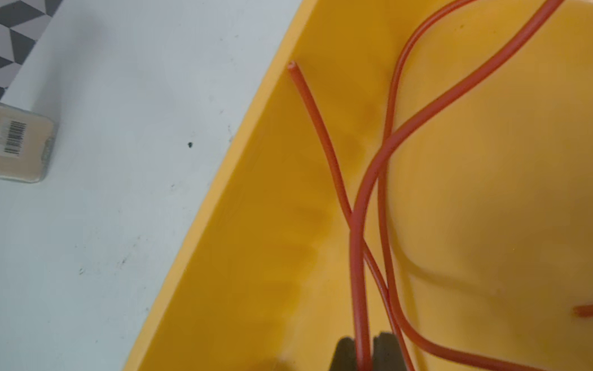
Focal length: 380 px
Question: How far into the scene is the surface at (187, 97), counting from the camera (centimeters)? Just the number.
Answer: 24.1

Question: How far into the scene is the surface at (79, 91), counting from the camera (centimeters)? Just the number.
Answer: 31.0

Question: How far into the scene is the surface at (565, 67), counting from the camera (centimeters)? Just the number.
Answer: 12.3

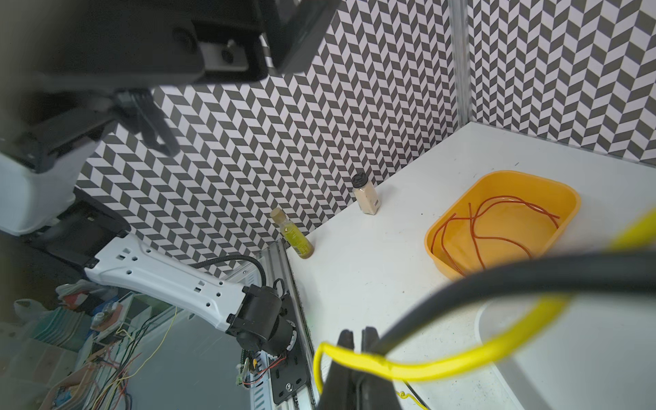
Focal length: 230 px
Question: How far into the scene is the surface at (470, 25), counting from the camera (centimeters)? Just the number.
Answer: 61.2

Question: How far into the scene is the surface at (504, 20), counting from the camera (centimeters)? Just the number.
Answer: 52.5

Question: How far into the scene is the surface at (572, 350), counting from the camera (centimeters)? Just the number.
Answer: 27.4

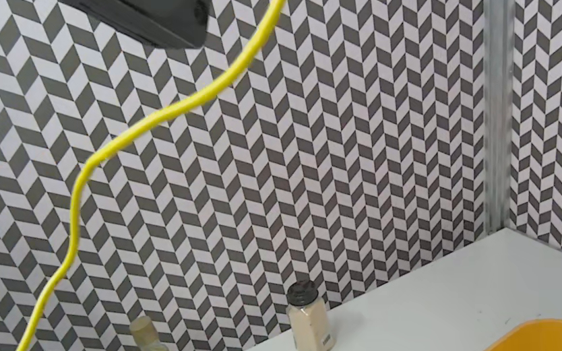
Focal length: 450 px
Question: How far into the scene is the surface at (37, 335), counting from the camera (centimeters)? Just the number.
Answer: 63.1

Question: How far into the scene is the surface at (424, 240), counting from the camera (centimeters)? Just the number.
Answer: 83.5

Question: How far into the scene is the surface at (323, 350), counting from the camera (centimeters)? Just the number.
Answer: 66.5

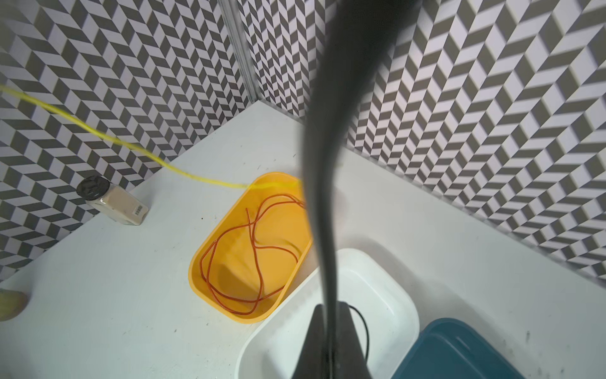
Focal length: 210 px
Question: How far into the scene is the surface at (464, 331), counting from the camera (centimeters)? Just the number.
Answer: 30.9

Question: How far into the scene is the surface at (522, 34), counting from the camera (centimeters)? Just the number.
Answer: 26.6

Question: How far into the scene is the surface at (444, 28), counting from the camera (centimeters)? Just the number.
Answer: 31.1

